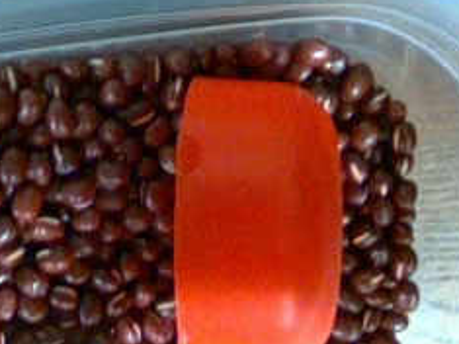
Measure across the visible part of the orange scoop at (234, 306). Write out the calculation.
True size ≈ 2.8 cm
Endpoints: (178, 306), (334, 306)
Size in the image = 334 - 178 = 156 px
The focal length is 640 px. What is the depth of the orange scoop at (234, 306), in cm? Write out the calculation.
Depth = focal length × true size / size in the image = 640 × 2.8 / 156 = 11.5 cm
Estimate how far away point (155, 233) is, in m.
0.130
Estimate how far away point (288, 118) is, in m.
0.112
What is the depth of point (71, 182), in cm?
12.4
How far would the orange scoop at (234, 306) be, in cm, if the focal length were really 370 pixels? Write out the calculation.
Depth = focal length × true size / size in the image = 370 × 2.8 / 156 = 6.6 cm
